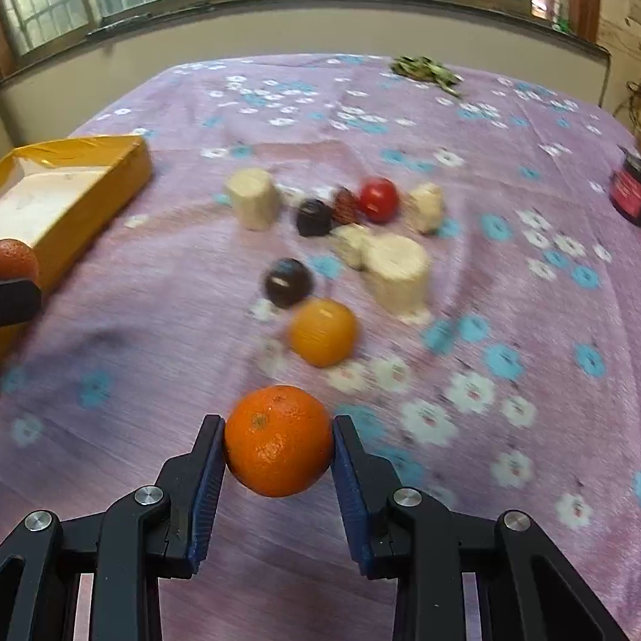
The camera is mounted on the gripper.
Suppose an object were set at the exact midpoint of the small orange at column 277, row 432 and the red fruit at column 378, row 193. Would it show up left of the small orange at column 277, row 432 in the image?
no
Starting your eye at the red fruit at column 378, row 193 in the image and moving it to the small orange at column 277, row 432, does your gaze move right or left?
left
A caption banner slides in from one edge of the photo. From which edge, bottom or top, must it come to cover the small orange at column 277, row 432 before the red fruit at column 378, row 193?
bottom
